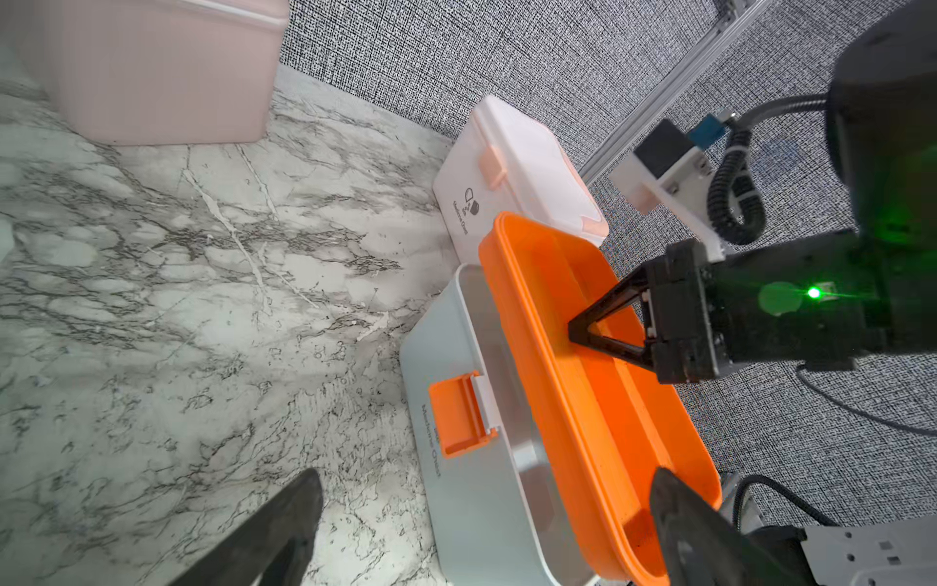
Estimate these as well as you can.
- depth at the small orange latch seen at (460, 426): 21.1cm
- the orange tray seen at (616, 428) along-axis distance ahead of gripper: 11.6cm
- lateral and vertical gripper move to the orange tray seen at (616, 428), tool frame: 10.3cm right and 10.4cm down
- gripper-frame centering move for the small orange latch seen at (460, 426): 1.2cm left and 7.6cm down
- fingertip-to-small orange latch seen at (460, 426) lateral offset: 1.2cm left
